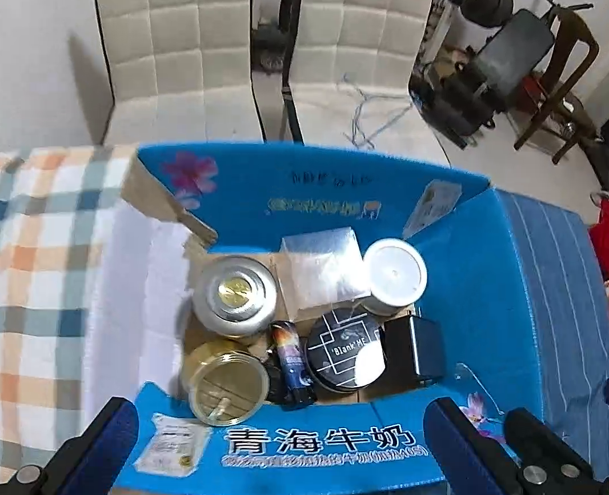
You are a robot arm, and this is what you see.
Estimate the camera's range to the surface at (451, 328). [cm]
Roughly 31.7cm.
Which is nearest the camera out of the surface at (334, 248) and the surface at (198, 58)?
Looks like the surface at (334, 248).
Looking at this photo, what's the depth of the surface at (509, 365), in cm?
Somewhere near 25.7cm.
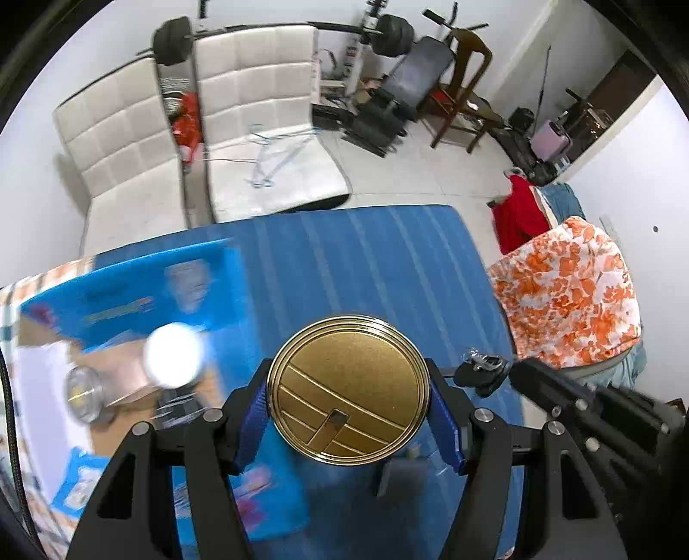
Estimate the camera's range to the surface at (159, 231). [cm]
Roughly 61.4cm.
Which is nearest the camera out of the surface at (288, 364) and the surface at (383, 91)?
Looks like the surface at (288, 364).
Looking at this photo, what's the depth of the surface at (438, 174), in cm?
Somewhere near 155.5cm.
